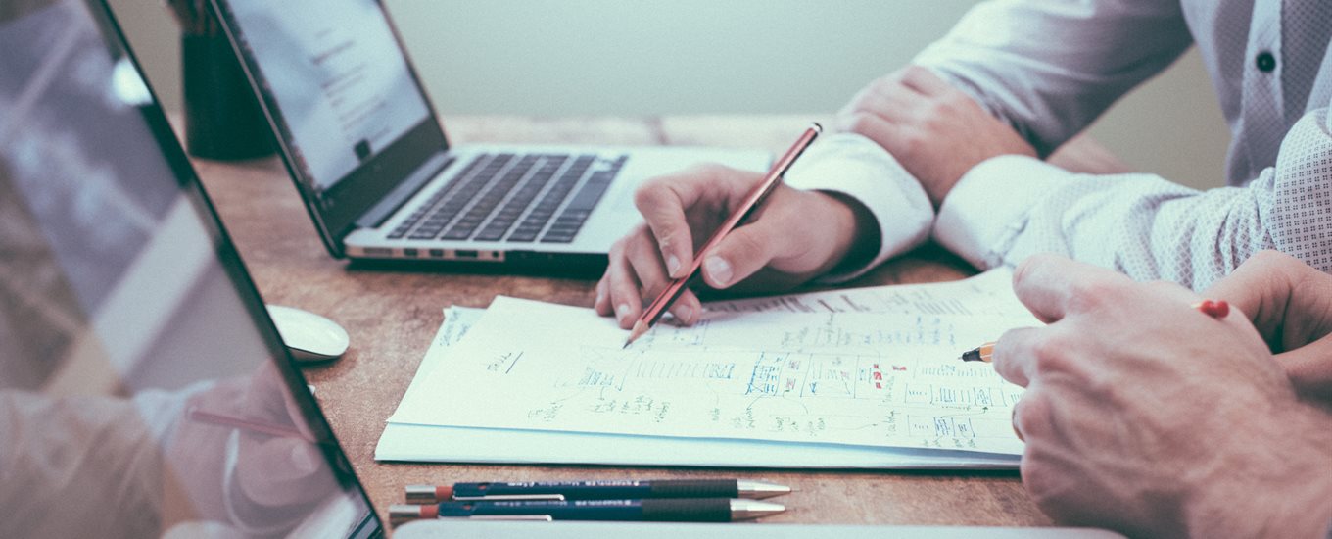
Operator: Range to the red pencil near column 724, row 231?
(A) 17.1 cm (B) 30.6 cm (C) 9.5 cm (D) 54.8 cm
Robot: D
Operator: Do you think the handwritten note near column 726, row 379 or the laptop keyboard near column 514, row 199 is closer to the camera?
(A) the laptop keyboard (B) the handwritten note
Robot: B
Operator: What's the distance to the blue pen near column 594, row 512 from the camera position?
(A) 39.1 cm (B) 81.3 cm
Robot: A
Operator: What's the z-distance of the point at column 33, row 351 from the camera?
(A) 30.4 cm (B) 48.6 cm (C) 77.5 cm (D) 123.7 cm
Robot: A
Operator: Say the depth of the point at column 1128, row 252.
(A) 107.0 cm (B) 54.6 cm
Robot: B
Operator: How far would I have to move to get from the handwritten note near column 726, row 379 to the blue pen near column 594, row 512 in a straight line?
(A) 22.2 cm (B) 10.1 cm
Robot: B
